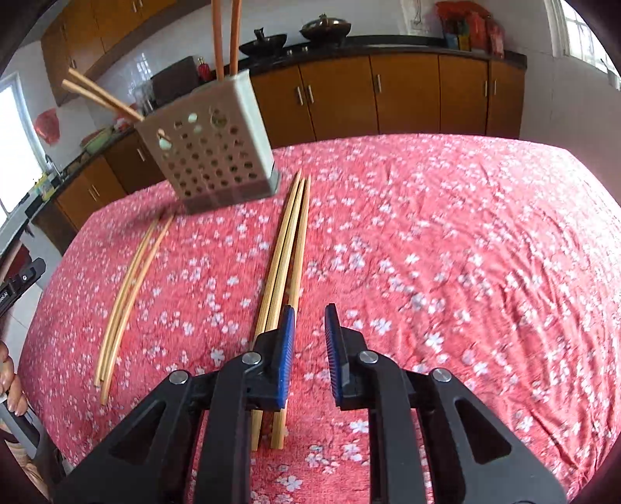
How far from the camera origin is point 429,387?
62 millimetres

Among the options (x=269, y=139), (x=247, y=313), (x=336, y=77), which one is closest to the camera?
(x=247, y=313)

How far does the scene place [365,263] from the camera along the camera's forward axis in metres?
0.183

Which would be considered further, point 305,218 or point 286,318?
point 305,218

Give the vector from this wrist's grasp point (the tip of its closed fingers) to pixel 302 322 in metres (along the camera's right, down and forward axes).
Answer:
(-0.006, 0.012, 0.031)

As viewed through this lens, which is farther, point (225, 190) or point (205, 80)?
point (205, 80)

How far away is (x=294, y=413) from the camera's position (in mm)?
119

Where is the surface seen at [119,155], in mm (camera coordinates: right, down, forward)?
(-1402, -709, 1240)

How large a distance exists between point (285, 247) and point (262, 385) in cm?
14.4

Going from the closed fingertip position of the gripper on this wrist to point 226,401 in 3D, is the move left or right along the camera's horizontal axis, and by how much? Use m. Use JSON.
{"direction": "left", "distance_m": 0.025}

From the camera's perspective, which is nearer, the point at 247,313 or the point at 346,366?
the point at 346,366

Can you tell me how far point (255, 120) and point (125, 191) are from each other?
194.7 cm

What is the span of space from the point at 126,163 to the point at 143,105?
23.10 inches

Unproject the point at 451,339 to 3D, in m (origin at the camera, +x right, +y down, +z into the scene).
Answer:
(0.090, 0.056, 0.127)

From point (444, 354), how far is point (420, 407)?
0.256 feet

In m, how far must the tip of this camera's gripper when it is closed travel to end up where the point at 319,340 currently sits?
0.029

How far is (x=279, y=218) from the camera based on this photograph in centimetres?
24.3

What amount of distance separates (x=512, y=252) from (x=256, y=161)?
0.267 m

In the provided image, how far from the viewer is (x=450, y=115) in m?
1.131

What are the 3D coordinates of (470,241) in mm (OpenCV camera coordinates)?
(137, -9, 173)

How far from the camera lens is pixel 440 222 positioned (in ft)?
0.642

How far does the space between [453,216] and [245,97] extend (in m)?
0.231

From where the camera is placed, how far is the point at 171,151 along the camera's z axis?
0.719 feet

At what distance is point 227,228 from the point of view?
0.250 metres

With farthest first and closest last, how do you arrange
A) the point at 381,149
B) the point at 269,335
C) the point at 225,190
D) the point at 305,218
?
1. the point at 381,149
2. the point at 225,190
3. the point at 305,218
4. the point at 269,335

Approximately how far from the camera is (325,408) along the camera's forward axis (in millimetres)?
118

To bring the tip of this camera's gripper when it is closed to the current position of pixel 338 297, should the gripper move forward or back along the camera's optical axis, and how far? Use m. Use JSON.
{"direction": "forward", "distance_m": 0.038}
